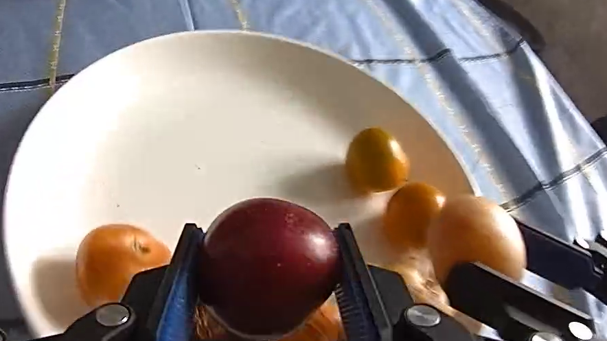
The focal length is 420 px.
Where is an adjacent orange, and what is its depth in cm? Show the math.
Position in the image: (376, 165)
Endpoints: (368, 128), (383, 190)
Span in the image = √((383 - 368)² + (190 - 128)²) = 64 px
True span ≈ 3.7 cm
Depth = focal length · true span / span in the image = 420 · 3.7 / 64 = 24.3 cm
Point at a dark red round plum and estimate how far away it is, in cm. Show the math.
Position in the image: (270, 261)
Endpoints: (219, 215), (311, 311)
Span in the image = √((311 - 219)² + (311 - 215)²) = 133 px
True span ≈ 3.4 cm
Depth = focal length · true span / span in the image = 420 · 3.4 / 133 = 10.7 cm
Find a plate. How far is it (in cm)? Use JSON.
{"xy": [178, 127], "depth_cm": 25.2}
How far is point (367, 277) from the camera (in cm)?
9.2
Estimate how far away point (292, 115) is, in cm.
28.1
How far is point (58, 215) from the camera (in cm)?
18.4
